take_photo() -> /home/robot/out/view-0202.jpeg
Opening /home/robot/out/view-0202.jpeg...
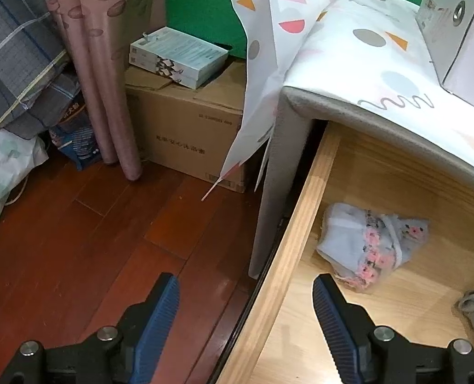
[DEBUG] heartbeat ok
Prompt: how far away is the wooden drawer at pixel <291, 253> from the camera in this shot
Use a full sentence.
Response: Seen from the camera, the wooden drawer at pixel <291, 253> lies at a depth of 16.1 cm.

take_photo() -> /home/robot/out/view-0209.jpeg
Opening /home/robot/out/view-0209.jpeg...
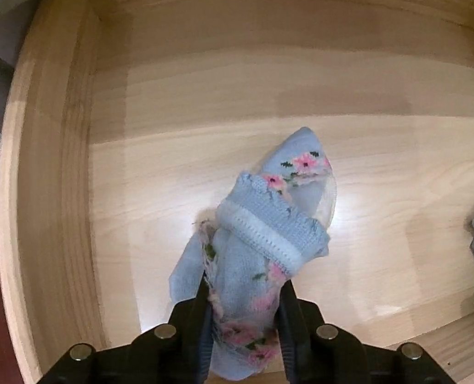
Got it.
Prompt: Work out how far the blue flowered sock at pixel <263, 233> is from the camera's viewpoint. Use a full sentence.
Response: The depth of the blue flowered sock at pixel <263, 233> is 10.3 cm.

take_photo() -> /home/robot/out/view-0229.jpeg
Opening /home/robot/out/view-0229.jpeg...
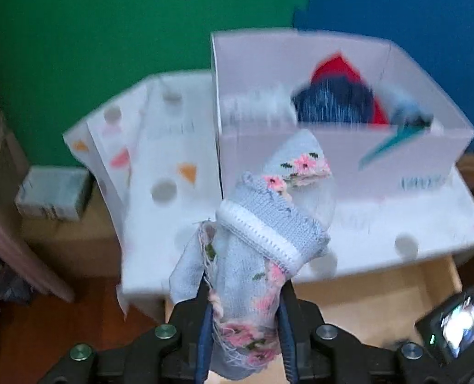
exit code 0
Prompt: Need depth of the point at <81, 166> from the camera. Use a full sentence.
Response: The point at <81, 166> has a depth from the camera of 61.2 cm.

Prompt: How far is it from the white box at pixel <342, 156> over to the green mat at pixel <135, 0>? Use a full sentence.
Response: The real-world distance between the white box at pixel <342, 156> and the green mat at pixel <135, 0> is approximately 40.8 cm.

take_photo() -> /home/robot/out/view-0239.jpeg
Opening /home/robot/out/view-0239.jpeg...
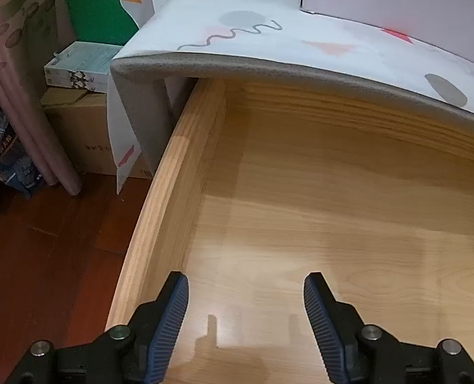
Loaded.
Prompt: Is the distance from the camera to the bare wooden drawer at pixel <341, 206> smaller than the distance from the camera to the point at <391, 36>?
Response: no

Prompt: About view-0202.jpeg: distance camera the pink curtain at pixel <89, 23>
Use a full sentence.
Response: The camera is separated from the pink curtain at pixel <89, 23> by 29.7 cm.

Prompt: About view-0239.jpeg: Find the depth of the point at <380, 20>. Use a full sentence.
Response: The distance from the camera to the point at <380, 20> is 16.1 cm.

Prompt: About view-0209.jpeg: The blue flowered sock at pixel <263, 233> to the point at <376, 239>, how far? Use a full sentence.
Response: The actual distance between the blue flowered sock at pixel <263, 233> and the point at <376, 239> is close to 10.3 cm.

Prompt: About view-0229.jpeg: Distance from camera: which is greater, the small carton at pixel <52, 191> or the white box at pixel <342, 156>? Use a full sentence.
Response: Of the small carton at pixel <52, 191> and the white box at pixel <342, 156>, the camera is farther from the small carton.

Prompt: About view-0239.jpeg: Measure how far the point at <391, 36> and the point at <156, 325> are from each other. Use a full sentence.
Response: The direct distance between the point at <391, 36> and the point at <156, 325> works out to 22.0 cm.

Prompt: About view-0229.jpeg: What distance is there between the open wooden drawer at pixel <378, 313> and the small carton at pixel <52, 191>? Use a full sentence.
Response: The actual distance between the open wooden drawer at pixel <378, 313> and the small carton at pixel <52, 191> is close to 68.8 cm.

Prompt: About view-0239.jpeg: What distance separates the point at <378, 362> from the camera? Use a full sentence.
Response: The distance between the lens and the point at <378, 362> is 5.9 cm.

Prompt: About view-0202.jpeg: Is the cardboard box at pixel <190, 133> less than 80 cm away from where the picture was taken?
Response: yes

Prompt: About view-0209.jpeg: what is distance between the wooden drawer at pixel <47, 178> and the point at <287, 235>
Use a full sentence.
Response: Between the wooden drawer at pixel <47, 178> and the point at <287, 235>, the distance is 11.5 cm.

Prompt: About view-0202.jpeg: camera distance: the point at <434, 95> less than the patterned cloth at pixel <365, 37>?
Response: yes

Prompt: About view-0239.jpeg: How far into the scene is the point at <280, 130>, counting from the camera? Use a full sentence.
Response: From the look of it, the point at <280, 130> is 28.6 cm from the camera.

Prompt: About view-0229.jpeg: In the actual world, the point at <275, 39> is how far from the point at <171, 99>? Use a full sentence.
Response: The direct distance between the point at <275, 39> and the point at <171, 99> works out to 18.0 cm.

